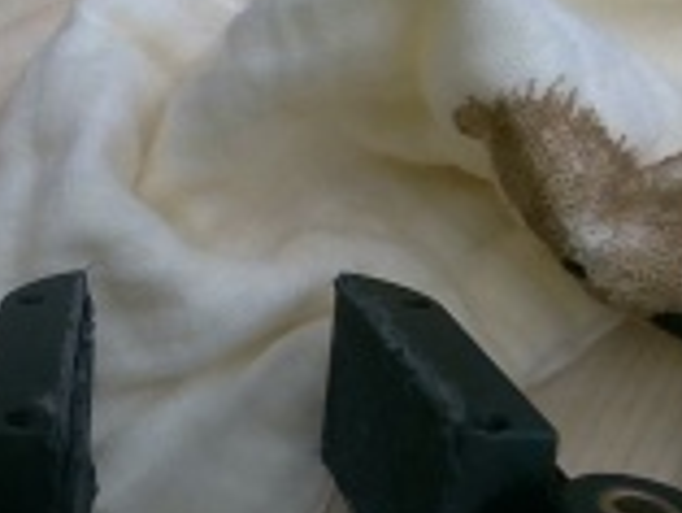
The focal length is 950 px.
What's the depth to the spot at (493,197) in inches? Format: JSON
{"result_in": 4.6}

how about the spot at (102,467), is it farther than 2 inches from the camera
Format: JSON
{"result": true}

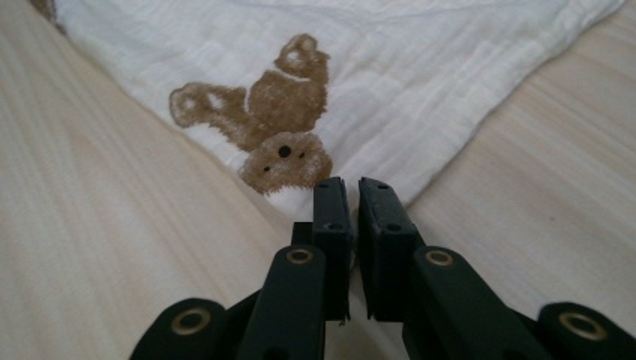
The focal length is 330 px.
What's the depth to the spot at (612,105) in inches? Format: JSON
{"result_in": 5.0}

how about the spot at (452,98), is it farther than 10 inches from the camera
Format: JSON
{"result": false}

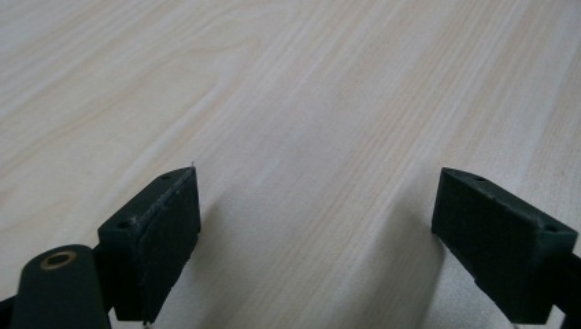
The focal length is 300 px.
What's the depth to the spot at (562,288) in inches? Format: JSON
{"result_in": 2.4}

how about the spot at (129,89), is it farther than 8 inches from the camera
Format: JSON
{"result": false}

